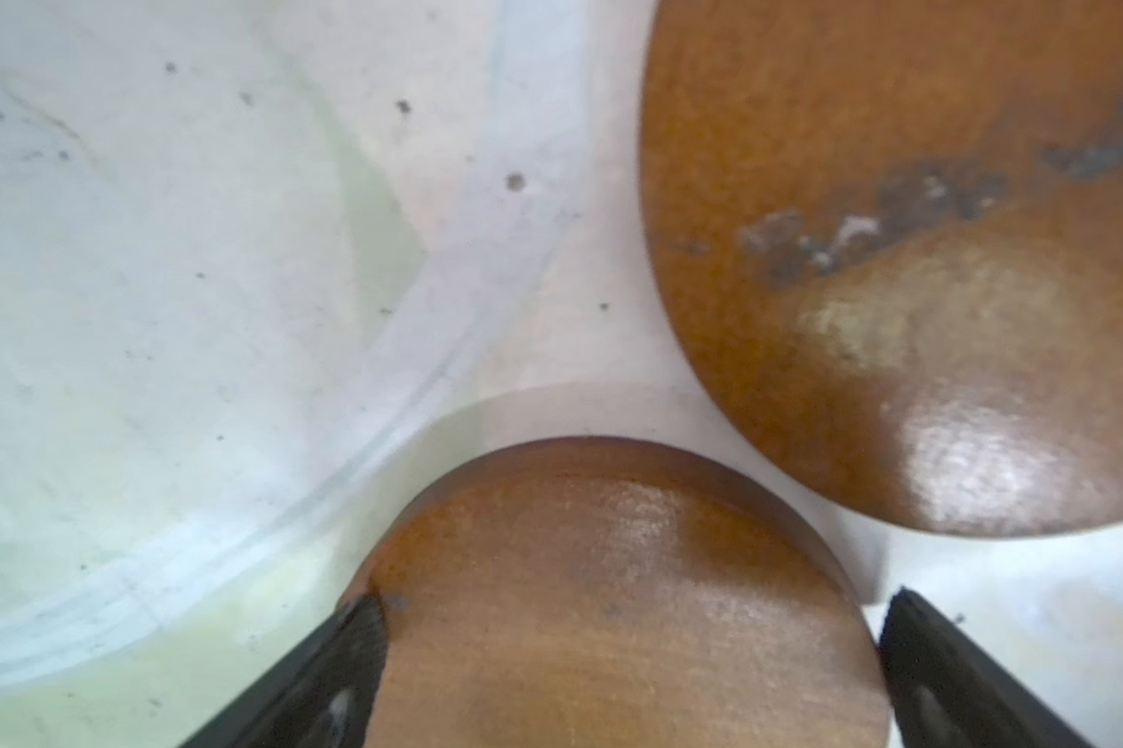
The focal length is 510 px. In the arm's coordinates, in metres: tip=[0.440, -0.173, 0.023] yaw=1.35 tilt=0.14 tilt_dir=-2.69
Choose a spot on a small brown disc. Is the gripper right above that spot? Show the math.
Small brown disc: pixel (625, 652)
Where the gripper would land: (638, 625)
Error right in the picture: about -0.002 m
Error up in the picture: about -0.001 m
Picture right, in the arm's axes = (cos(yaw), sin(yaw)) = (cos(1.35), sin(1.35)) = (0.219, 0.976)
Picture up, in the arm's axes = (-sin(yaw), cos(yaw)) = (-0.976, 0.219)
Move = error right * picture right + error up * picture up = -0.002 * (0.219, 0.976) + (-0.001) * (-0.976, 0.219) = (0.001, -0.002) m
New position = tip + move = (0.440, -0.173) + (0.001, -0.002) = (0.441, -0.175) m
Distance to move = sqrt(0.001^2 + (-0.002)^2) = 0.002 m
Lined up (within 0.02 m)? 0.002 < 0.02, so yes
